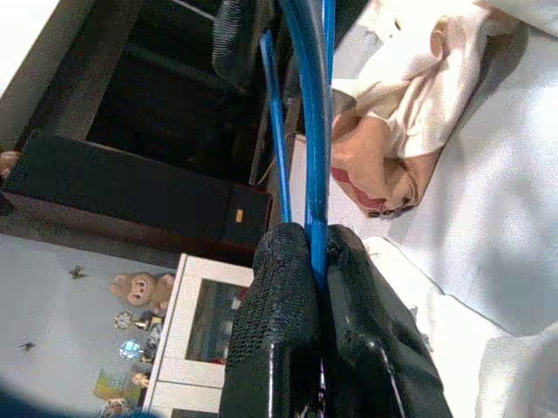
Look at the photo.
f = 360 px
Query: the depth at pixel (320, 198) in millimetres?
Result: 75 millimetres
Query: How far are pixel (487, 325) and pixel (320, 198) from each other in millimetres?
Result: 179 millimetres
Query: I'd like the distance from the camera to pixel (481, 392). (in millimetres)
Result: 174 millimetres
Query: How far would I have to move to get from pixel (439, 297) to pixel (343, 280) in a straight line in millimetres?
Result: 206 millimetres
Query: What's the distance from my viewpoint to pixel (343, 280) in millimetres?
Result: 69 millimetres
Query: Guess how far pixel (447, 374) is from the lens. (in millimetres)
Result: 219 millimetres
